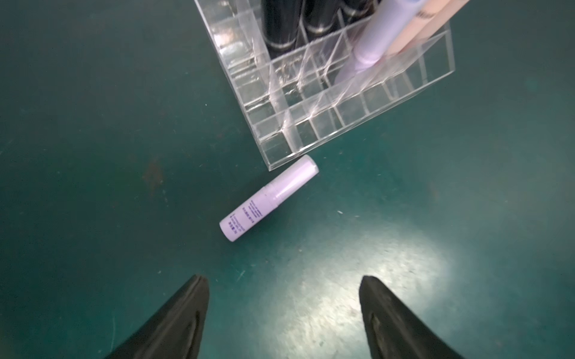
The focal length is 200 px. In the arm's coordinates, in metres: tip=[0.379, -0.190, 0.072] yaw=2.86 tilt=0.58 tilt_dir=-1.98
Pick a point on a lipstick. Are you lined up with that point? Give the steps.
Lipstick: at (268, 203)
Going straight down, the gripper lands at: (277, 252)
Gap right in the image ≈ -0.008 m
Gap up in the image ≈ 0.035 m
Image right, in the arm's axes = (cos(yaw), sin(yaw)) = (cos(2.86), sin(2.86)) = (-0.961, 0.278)
Image up, in the arm's axes = (-sin(yaw), cos(yaw)) = (-0.278, -0.961)
Move = gap right · image right + gap up · image up = -0.008 · (-0.961, 0.278) + 0.035 · (-0.278, -0.961) = (-0.002, -0.036) m
Goal = tip + move = (0.379, -0.190) + (-0.002, -0.036) = (0.377, -0.226) m
Length of the move = √((-0.002)² + (-0.036)²) = 0.036 m
Lined up (within 0.02 m)? 0.036 ≥ 0.02, so no
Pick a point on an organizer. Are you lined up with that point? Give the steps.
Organizer: at (310, 124)
Going straight down, the gripper lands at: (277, 252)
Gap right in the image ≈ 0.026 m
Gap up in the image ≈ 0.095 m
Image right, in the arm's axes = (cos(yaw), sin(yaw)) = (cos(2.86), sin(2.86)) = (-0.961, 0.278)
Image up, in the arm's axes = (-sin(yaw), cos(yaw)) = (-0.278, -0.961)
Move = gap right · image right + gap up · image up = 0.026 · (-0.961, 0.278) + 0.095 · (-0.278, -0.961) = (-0.051, -0.084) m
Goal = tip + move = (0.379, -0.190) + (-0.051, -0.084) = (0.328, -0.274) m
Length of the move = √((-0.051)² + (-0.084)²) = 0.098 m
Lined up (within 0.02 m)? 0.098 ≥ 0.02, so no
